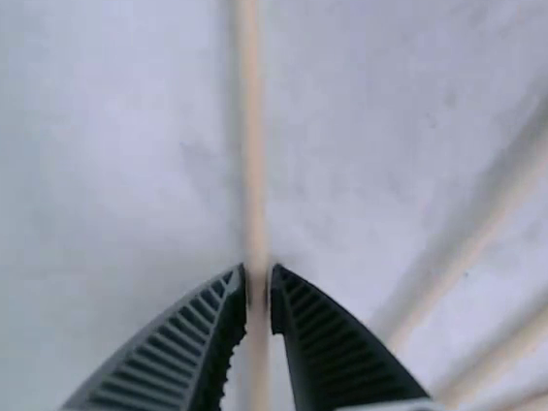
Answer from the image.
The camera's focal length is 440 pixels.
The actual distance between the single chopstick near (245, 115) and the point at (276, 187) is close to 23 mm.
Along the camera's viewing axis, the single chopstick near (245, 115) is 125 mm out.
Comparing the point at (283, 375) with the point at (413, 145), the object at greater depth is the point at (283, 375).
Looking at the point at (37, 91) and the point at (392, 390), the camera sits closer to the point at (392, 390).
The z-distance from the camera to the point at (434, 26) is 112 mm.
As far as I can tell, the point at (276, 187) is 129 mm from the camera.
The depth at the point at (475, 356) is 134 mm.
